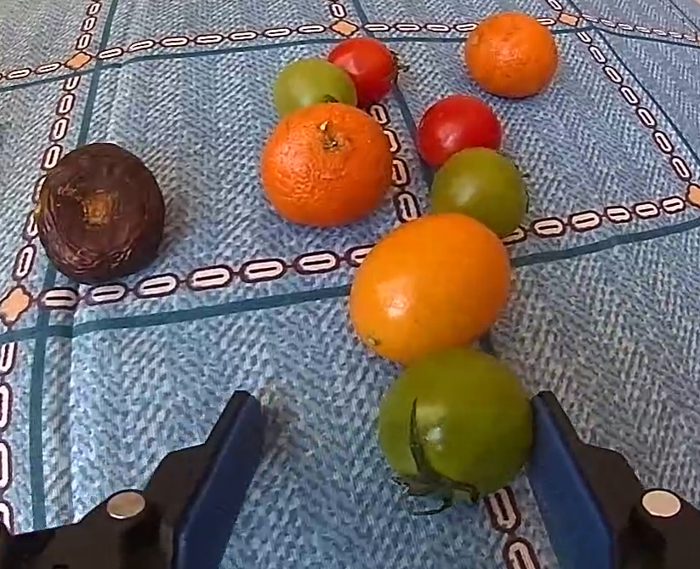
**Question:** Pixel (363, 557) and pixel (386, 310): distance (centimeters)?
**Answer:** 5.8 cm

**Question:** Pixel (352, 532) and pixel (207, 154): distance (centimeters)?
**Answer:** 12.9 cm

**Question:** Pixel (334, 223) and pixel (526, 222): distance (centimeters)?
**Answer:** 6.5 cm

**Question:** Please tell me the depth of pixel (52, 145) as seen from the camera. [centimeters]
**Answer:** 17.1 cm

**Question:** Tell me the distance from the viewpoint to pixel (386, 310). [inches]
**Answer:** 4.7 in

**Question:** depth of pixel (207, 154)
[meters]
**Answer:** 0.174 m

